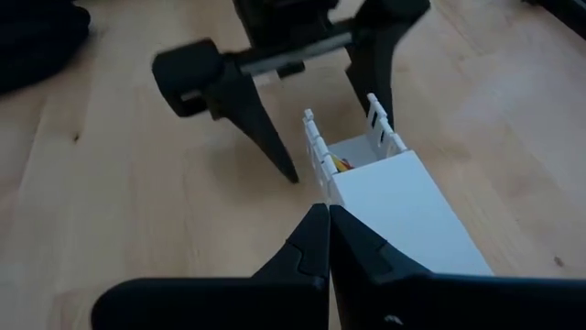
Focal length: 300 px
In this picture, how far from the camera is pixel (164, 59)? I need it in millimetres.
177mm.
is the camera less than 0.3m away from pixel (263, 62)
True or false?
True.
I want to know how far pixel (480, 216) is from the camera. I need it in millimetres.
201mm.
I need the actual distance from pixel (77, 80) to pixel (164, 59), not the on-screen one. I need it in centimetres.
19.8cm.
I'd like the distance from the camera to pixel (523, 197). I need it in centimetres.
20.6cm.
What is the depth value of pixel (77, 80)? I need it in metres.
0.306m.
